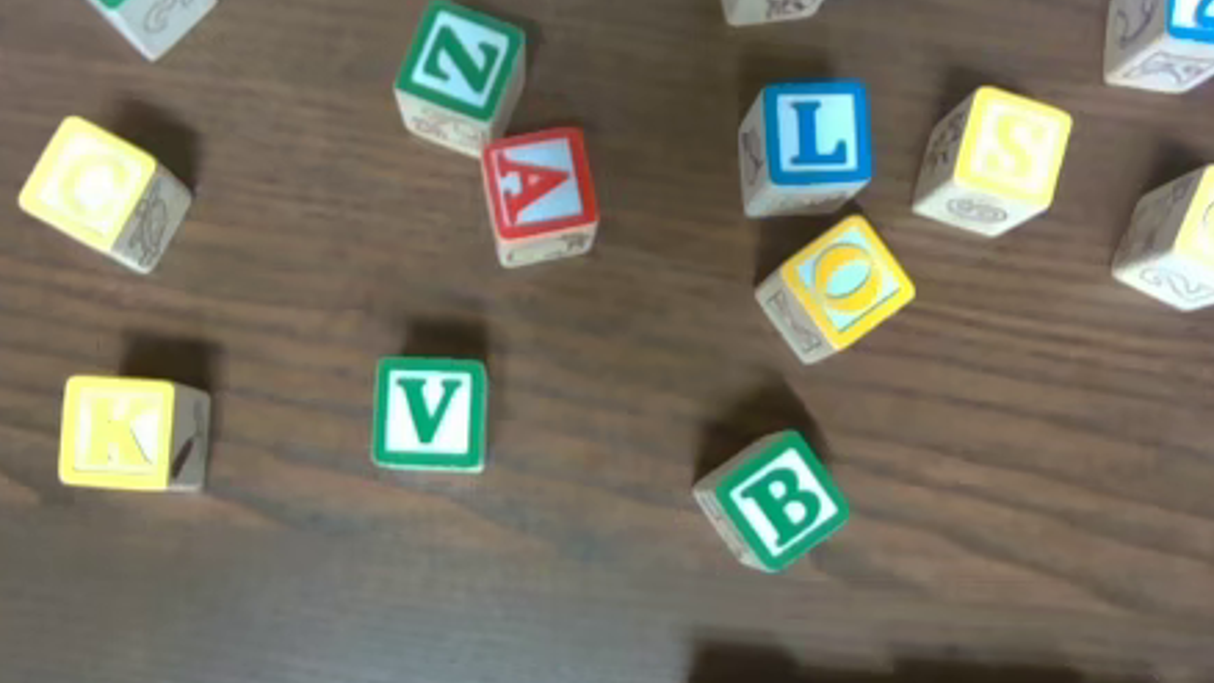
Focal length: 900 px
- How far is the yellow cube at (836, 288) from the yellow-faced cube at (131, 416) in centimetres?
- 20.0 centimetres
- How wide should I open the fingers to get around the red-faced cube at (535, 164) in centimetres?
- 2.9 centimetres
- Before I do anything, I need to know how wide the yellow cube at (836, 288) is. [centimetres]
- 3.9 centimetres
